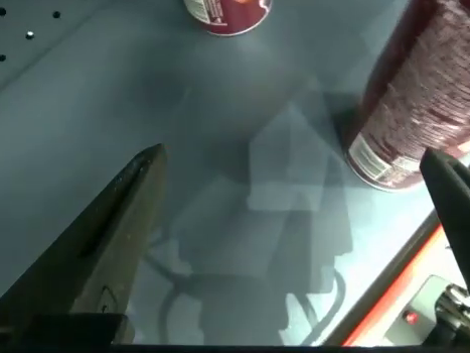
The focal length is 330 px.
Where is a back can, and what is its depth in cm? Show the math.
Pixel: (227, 5)
Endpoints: (188, 13), (269, 13)
Size in pixels = 269 − 188 = 81 px
Real size ≈ 5.9 cm
Depth = focal length × real size ÷ size in pixels = 330 × 5.9 ÷ 81 = 24.0 cm
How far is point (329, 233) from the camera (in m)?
0.21
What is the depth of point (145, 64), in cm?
24.6
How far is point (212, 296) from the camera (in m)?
0.20
